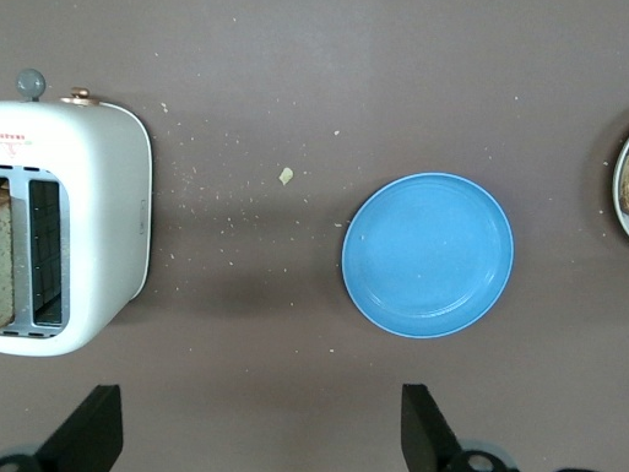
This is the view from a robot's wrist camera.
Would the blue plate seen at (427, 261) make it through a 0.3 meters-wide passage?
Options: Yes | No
Yes
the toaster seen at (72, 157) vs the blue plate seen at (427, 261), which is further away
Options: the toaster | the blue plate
the blue plate
